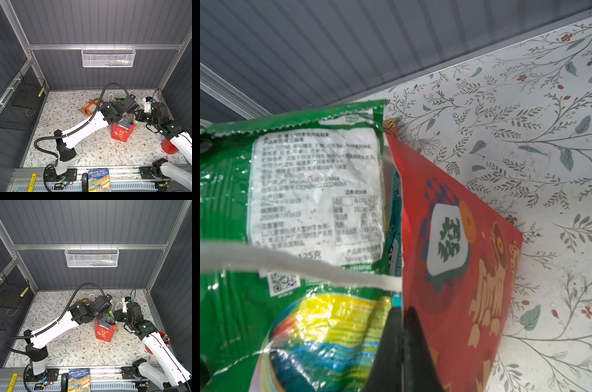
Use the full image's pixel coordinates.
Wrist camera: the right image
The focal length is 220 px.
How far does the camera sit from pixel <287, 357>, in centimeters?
Roughly 10.1 cm.
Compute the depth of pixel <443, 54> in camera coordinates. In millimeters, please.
521 mm or so.
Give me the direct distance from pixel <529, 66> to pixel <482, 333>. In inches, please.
I get 16.9 in.
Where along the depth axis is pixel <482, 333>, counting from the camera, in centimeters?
Depth: 15.4 cm.
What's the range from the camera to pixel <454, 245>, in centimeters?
Its depth is about 11.9 cm.
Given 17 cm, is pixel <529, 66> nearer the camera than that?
nope
